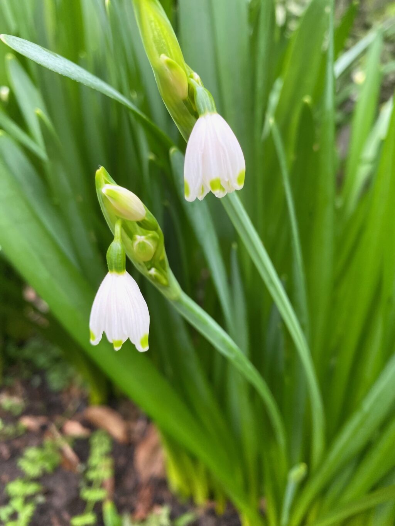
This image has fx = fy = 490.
approx. length of the snowdrop flower near (119,304) = 2.5 centimeters
width across the snowdrop flower near (119,304) = 1.1 centimeters
distance between the green spathe near (139,234) and the green stem near (284,312) = 4.6 centimeters
